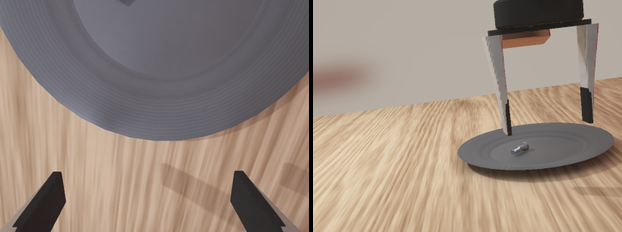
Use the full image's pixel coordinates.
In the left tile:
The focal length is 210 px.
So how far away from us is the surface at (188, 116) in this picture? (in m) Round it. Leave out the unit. 0.16
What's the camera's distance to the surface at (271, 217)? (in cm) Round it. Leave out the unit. 8
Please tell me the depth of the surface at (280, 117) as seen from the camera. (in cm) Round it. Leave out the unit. 17
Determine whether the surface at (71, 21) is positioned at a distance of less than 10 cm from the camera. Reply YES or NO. NO
